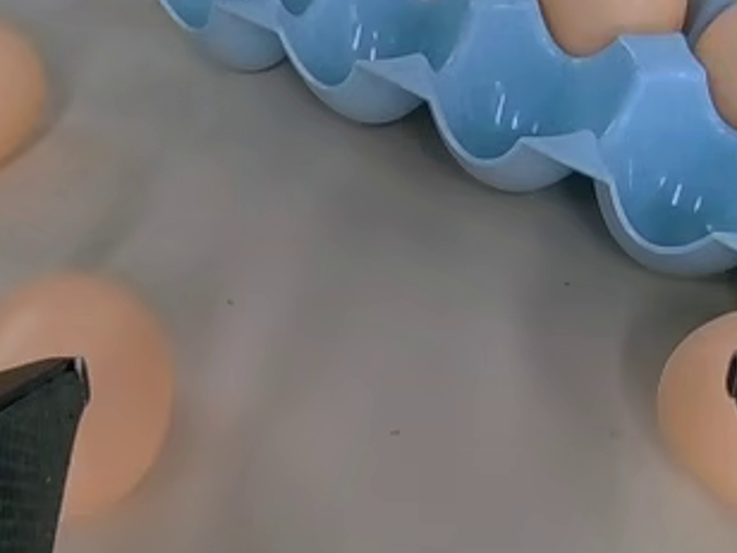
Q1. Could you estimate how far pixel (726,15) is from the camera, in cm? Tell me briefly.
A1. The camera sees pixel (726,15) at a depth of 23.2 centimetres.

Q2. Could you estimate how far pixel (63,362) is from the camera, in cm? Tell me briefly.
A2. The camera sees pixel (63,362) at a depth of 10.1 centimetres.

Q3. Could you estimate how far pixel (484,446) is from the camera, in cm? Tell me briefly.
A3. The camera sees pixel (484,446) at a depth of 19.6 centimetres.

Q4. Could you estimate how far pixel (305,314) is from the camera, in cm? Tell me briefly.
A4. The camera sees pixel (305,314) at a depth of 21.3 centimetres.

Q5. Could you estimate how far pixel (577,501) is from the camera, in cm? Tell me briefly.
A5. The camera sees pixel (577,501) at a depth of 18.8 centimetres.

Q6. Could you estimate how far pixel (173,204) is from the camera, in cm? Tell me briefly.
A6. The camera sees pixel (173,204) at a depth of 23.3 centimetres.

